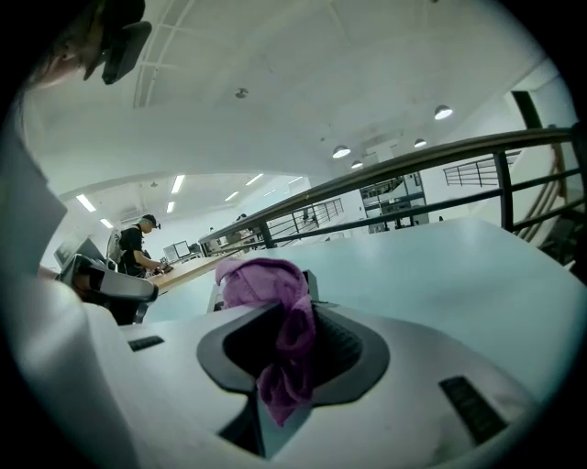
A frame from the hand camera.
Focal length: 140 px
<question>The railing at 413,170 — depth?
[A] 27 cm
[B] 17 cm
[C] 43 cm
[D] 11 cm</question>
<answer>C</answer>
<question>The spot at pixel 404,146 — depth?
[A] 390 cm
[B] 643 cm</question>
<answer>A</answer>
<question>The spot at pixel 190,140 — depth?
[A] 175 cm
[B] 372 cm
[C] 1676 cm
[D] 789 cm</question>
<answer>A</answer>
